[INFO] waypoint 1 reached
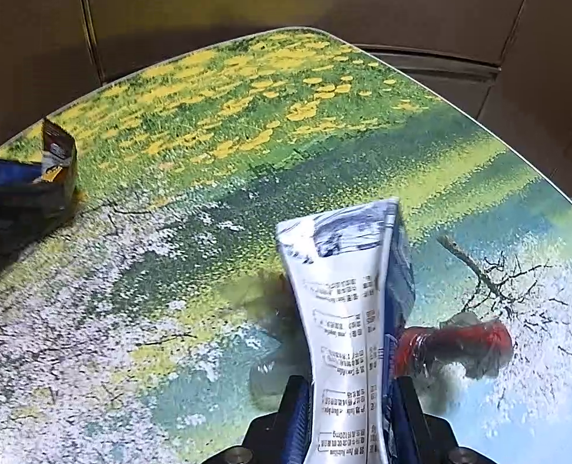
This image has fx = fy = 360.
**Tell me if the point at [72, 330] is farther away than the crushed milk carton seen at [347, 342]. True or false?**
True

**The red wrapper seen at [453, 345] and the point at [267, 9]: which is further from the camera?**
The point at [267, 9]

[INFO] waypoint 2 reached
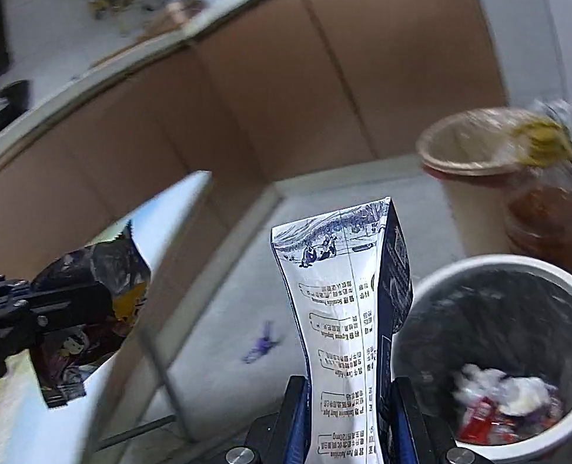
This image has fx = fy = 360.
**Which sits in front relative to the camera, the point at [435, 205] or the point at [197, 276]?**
The point at [435, 205]

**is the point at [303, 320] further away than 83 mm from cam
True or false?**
True

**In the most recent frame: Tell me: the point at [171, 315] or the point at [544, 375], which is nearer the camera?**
The point at [544, 375]

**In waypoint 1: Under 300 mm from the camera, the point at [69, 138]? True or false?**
True

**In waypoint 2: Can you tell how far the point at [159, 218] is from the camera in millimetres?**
444 mm

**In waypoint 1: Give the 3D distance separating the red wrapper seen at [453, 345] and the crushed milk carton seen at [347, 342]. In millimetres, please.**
41 mm

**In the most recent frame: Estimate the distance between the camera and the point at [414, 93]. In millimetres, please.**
946 mm

